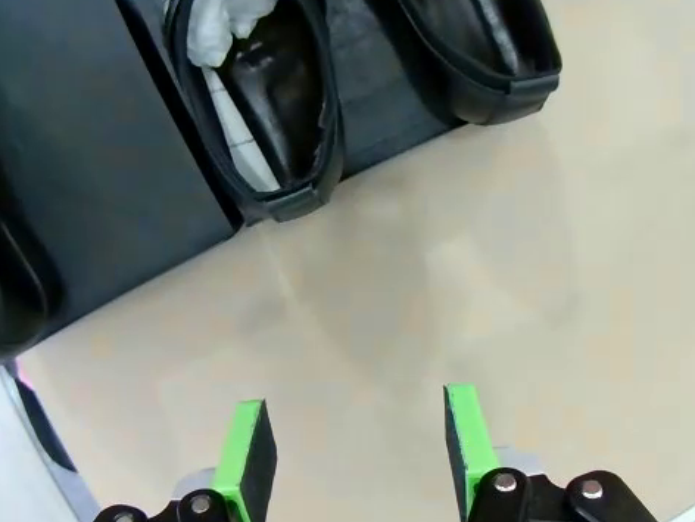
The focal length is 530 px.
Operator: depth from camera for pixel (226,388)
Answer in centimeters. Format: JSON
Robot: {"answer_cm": 39.9}
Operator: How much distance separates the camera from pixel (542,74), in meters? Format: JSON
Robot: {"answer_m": 0.221}
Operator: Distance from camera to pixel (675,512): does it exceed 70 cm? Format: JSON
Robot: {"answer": false}
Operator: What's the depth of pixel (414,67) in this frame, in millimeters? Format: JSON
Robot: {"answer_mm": 308}
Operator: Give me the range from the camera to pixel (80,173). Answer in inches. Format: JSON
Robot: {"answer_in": 12.4}
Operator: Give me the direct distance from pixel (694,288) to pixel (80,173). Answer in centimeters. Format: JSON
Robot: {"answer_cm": 46.6}
